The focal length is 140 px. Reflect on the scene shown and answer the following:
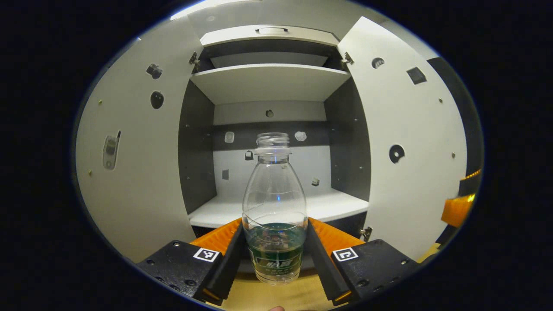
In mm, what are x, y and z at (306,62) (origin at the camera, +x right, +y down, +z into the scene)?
(141, -476, 462)

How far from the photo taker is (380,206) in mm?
234

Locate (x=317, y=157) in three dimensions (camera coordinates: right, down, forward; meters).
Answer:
(0.180, -0.003, 0.563)

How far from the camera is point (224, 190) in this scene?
0.532 meters

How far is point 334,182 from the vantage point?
1.755 ft

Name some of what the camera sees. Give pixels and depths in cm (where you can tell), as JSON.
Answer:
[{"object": "cabinet", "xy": [268, 82], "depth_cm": 39.7}, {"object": "clear plastic bottle", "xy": [274, 207]}]

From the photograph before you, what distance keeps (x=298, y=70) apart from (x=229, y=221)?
0.504 m

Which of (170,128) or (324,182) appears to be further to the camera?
(324,182)

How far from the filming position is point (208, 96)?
44.1 centimetres

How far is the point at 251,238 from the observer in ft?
0.351

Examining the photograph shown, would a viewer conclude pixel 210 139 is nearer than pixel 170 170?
No

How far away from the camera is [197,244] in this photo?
7.5cm

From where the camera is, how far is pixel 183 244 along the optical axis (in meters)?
0.062

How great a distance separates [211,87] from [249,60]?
220 millimetres

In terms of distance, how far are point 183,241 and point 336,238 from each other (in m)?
0.304

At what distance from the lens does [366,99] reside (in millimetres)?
271

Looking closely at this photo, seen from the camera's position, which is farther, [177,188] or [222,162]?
[222,162]

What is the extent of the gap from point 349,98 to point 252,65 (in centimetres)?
32.4
